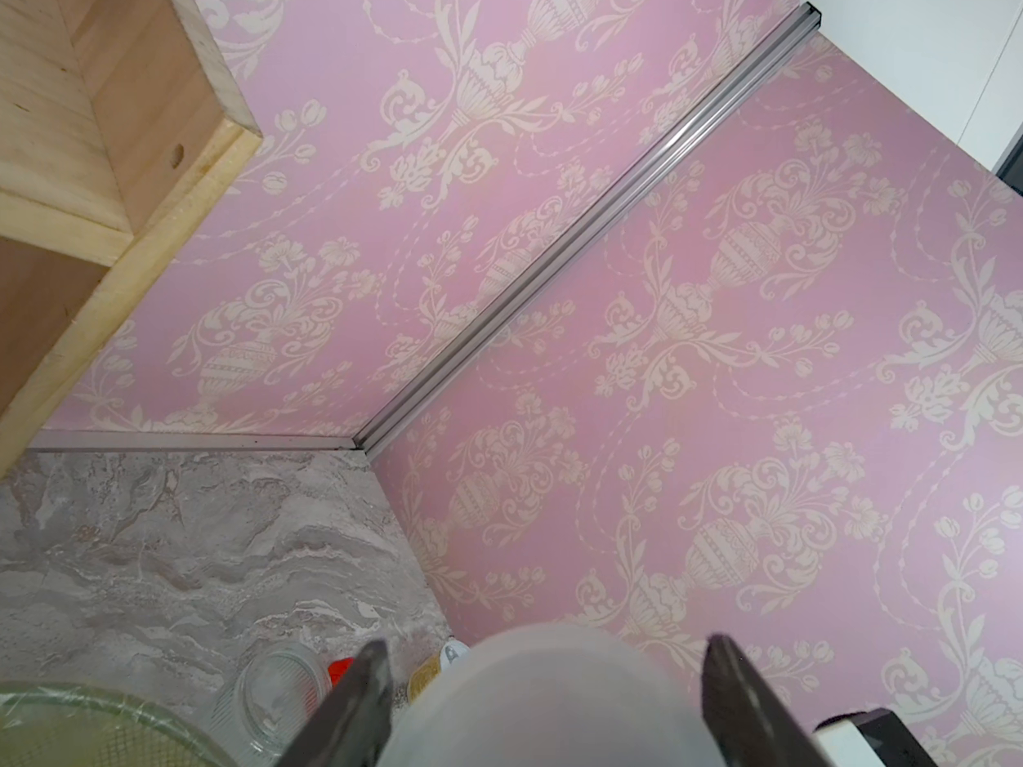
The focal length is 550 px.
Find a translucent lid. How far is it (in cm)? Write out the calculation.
Location: (552, 746)
Opposite edges: (391, 737), (711, 737)
Size in the image = 711 - 391 = 320 px
Physical size ≈ 4.4 cm
Depth = focal length * physical size / size in the image = 550 * 4.4 / 320 = 7.6 cm
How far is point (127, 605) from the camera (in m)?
0.517
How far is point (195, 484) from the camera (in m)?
0.654
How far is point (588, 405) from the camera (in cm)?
85.3
